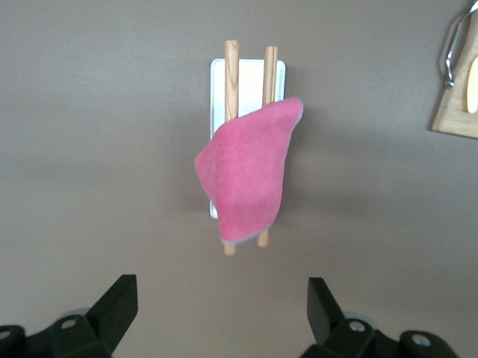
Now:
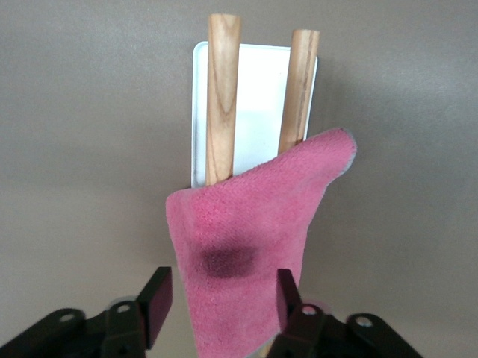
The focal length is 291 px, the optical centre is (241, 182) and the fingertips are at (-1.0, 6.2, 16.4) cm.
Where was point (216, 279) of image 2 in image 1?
[231, 173]
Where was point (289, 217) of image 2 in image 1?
[269, 144]
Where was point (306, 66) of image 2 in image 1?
[272, 64]
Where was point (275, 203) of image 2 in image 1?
[261, 132]
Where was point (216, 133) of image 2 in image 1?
[230, 94]
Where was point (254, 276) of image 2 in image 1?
[252, 176]
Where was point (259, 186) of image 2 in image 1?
[251, 120]
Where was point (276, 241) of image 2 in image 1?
[263, 156]
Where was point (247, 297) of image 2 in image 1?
[249, 190]
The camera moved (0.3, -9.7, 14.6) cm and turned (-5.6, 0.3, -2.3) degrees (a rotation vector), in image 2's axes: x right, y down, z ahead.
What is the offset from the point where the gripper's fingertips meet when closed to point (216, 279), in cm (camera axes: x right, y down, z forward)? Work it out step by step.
Match in image 1: (231, 173)
Lens distortion: small
Without the rotation = (231, 173) rotated by (5.6, -0.3, 2.3) degrees = (230, 144)
Parallax in y = 144 − 279 = -135 px
Pixels from centre = 144 − 182 = -38 px
Depth = (focal length × move down − pixels from centre × move ahead) ÷ parallax = (291 × (-9.7) − (-38) × 14.6) ÷ (-135) = (-2822.7 − (-554.8)) ÷ (-135) = -2267.9 ÷ (-135) = 16.8 cm
Right of the camera = (x − centre x) × depth ÷ focal length = (216 − 241) × 16.8 ÷ 291 = -1.4 cm
Down from the camera = (y − centre y) × depth ÷ focal length = (279 − 182) × 16.8 ÷ 291 = 5.6 cm
From the fingertips = (right, down, depth) − fingertips = (-1.4, 5.6, 16.8) − (-1.0, 6.2, 16.4) = (-0.4, -0.6, 0.4) cm
Between the fingers? yes
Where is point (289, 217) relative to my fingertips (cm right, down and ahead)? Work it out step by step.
Match in image 1: (269, 144)
Lens distortion: small
Without the rotation = (269, 144) rotated by (5.6, -0.3, 2.3) degrees = (270, 116)
Parallax in y = 116 − 217 = -101 px
Pixels from centre = 116 − 182 = -66 px
Depth = (focal length × move down − pixels from centre × move ahead) ÷ parallax = (291 × (-9.7) − (-66) × 14.6) ÷ (-101) = (-2822.7 − (-963.6)) ÷ (-101) = -1859.1 ÷ (-101) = 18.4 cm
Right of the camera = (x − centre x) × depth ÷ focal length = (289 − 241) × 18.4 ÷ 291 = 3.0 cm
Down from the camera = (y − centre y) × depth ÷ focal length = (217 − 182) × 18.4 ÷ 291 = 2.2 cm
From the fingertips = (right, down, depth) − fingertips = (3.0, 2.2, 18.4) − (-1.0, 6.2, 16.4) = (4.0, -4.0, 2.0) cm
Between the fingers? no
